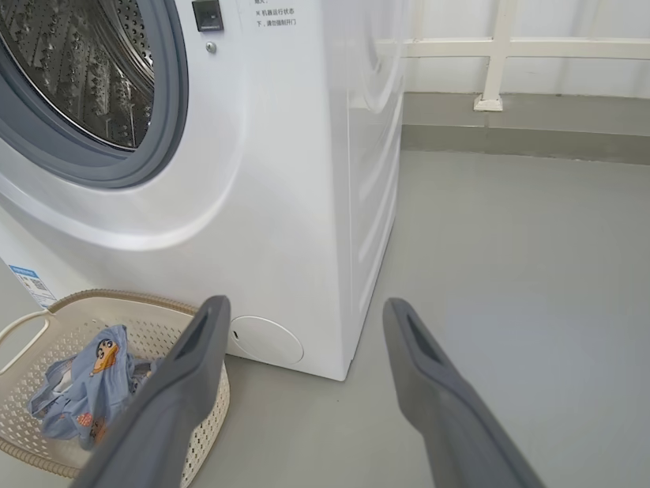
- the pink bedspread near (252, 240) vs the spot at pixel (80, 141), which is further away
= No pink bedspread in this image.
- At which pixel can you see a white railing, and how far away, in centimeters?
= (580, 48), 92.9 centimetres
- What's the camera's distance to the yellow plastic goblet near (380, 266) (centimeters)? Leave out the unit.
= No yellow plastic goblet in view.
